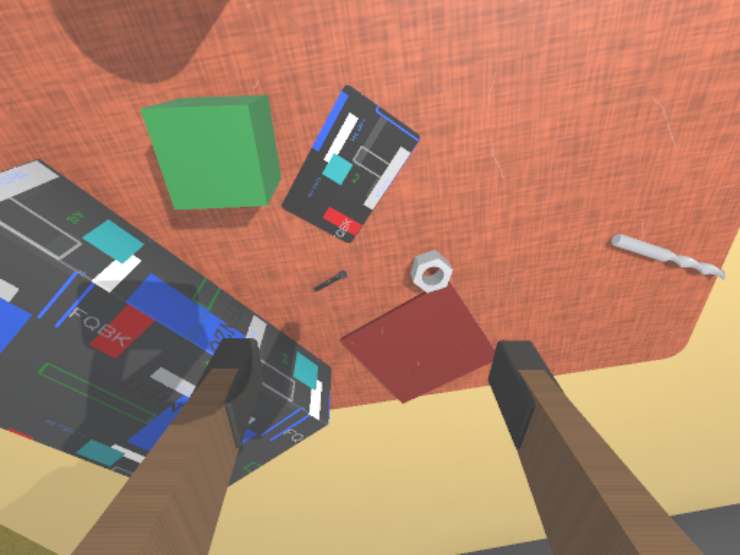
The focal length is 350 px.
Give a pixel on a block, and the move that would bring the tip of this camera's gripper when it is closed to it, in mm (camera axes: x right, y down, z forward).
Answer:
[216,151], offset (-76, -82, 76)

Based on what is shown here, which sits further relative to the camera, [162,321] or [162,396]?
[162,396]

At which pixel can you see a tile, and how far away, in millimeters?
(421, 344), 304 millimeters

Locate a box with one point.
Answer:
[125, 334]

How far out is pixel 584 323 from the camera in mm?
305

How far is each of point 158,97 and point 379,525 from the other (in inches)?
21.66

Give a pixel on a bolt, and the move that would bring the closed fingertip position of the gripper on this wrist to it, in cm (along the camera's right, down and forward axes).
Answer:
(331, 281), offset (-3.1, -1.9, 17.0)

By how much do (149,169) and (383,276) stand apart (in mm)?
169

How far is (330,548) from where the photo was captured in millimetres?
520

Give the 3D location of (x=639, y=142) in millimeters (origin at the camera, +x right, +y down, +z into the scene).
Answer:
(173, -87, 224)

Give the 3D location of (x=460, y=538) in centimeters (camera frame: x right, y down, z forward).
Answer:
(13.6, 39.2, 52.6)

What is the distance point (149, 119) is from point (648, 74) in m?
0.269

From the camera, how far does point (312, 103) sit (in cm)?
20.2

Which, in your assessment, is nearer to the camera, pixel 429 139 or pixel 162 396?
pixel 429 139

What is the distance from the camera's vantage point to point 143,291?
210 millimetres

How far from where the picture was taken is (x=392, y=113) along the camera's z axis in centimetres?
20.7

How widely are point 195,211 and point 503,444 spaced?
39.3 centimetres

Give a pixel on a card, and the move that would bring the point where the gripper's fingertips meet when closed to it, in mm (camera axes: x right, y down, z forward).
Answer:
[350, 165], offset (-14, -92, 129)

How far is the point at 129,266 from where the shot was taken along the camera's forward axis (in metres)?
0.212

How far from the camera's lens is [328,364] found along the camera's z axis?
0.315 meters

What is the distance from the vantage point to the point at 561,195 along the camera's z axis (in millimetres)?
241

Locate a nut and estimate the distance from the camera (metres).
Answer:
[435,278], 0.264 metres

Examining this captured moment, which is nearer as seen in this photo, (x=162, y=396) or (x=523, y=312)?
(x=162, y=396)
